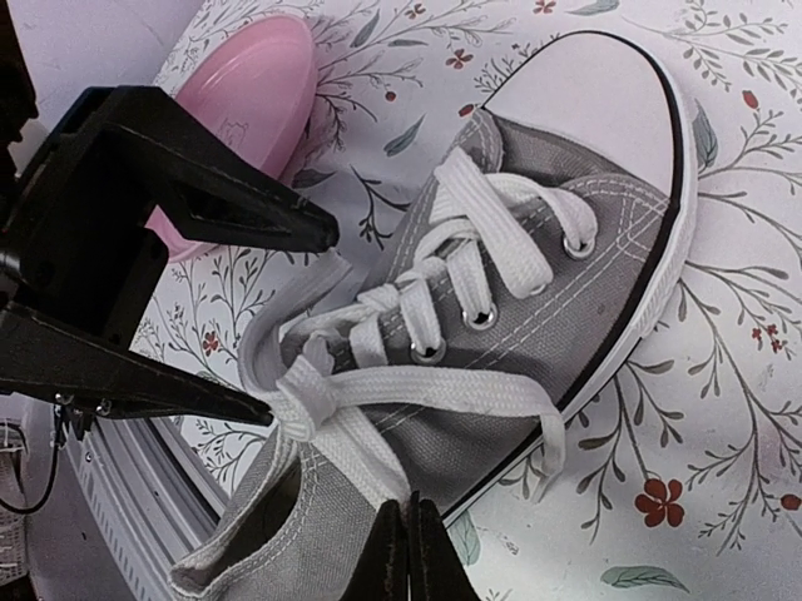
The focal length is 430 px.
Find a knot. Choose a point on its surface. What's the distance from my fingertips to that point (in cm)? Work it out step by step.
Where the fingertips would meet: pixel (408, 516), depth ≈ 9.3 cm
Knot: pixel (307, 403), depth ≈ 9.6 cm
Ahead = object depth − fingertip depth = 9.6 − 9.3 = 0.3 cm
Right of the fingertips ≈ -2.4 cm
Down from the fingertips ≈ -2.8 cm
Distance = √(ahead² + right² + down²) = √(0.3² + (-2.4)² + (-2.8)²) = 3.7 cm
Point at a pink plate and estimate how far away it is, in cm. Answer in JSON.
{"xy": [252, 93], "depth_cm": 27.8}
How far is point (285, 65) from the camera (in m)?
0.264
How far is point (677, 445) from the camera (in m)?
0.115
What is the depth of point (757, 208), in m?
0.114
